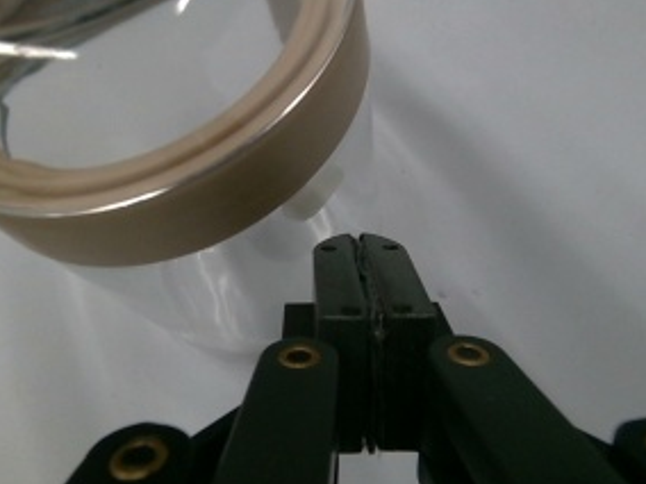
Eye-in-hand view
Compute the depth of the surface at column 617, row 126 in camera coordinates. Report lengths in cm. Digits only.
16.5

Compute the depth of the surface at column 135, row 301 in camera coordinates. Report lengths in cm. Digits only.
16.1

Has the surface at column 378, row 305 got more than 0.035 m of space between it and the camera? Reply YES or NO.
YES

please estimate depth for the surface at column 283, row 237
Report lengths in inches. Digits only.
6.3

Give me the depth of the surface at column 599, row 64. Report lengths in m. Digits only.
0.176

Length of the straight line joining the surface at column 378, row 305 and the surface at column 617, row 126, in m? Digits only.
0.131

